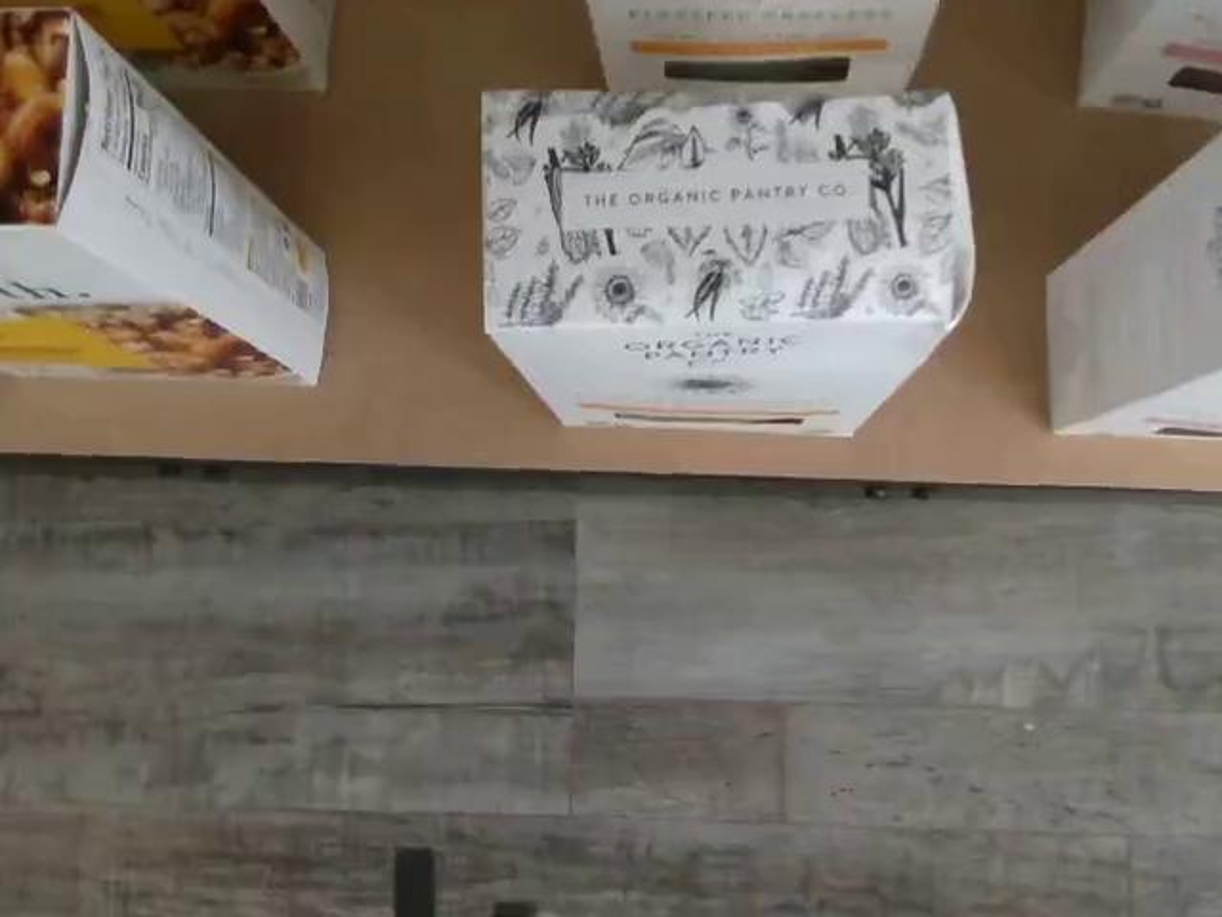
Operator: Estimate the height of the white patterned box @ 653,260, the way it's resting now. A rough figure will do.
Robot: 8 in.
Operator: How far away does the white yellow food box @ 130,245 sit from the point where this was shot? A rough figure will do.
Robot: 12 in.
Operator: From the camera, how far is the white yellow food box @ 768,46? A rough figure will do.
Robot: 17 in.
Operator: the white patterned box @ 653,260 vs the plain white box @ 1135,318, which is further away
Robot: The plain white box.
